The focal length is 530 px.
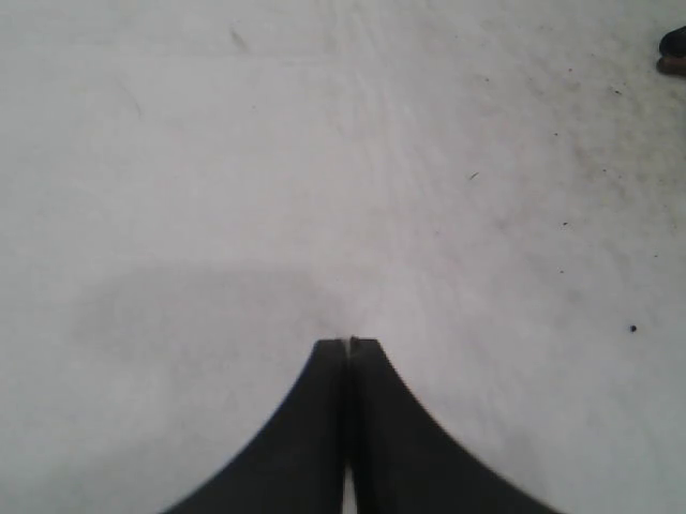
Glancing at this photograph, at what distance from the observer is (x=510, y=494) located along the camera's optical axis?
0.209ft

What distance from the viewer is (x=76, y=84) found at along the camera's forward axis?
8.47 inches

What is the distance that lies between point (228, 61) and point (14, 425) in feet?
0.544

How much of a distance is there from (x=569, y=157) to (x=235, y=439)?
0.666ft

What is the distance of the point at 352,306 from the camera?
195 millimetres

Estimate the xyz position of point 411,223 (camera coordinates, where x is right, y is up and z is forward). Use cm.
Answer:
(2.8, 0.5, 22.1)

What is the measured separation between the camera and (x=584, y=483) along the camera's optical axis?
18.3cm

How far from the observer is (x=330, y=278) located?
199mm

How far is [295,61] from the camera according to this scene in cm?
25.2

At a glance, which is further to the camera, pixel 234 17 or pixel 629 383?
pixel 234 17

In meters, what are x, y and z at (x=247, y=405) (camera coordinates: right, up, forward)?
(-0.031, -0.054, 0.168)

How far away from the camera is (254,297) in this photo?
0.188 metres

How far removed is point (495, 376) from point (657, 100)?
21.0cm

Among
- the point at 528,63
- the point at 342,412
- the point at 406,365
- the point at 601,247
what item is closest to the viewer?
the point at 342,412

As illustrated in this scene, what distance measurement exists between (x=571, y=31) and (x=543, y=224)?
0.150m

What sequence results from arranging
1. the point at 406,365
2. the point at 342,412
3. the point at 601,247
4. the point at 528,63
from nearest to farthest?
the point at 342,412 → the point at 406,365 → the point at 601,247 → the point at 528,63

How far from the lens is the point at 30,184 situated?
0.617ft

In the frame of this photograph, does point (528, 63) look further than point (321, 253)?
Yes

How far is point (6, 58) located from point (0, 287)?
0.333 ft

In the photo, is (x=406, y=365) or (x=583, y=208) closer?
(x=406, y=365)

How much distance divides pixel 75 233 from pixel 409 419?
0.479 feet

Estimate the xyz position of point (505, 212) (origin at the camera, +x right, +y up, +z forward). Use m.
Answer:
(0.072, 0.010, 0.236)

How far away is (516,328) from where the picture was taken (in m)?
0.207
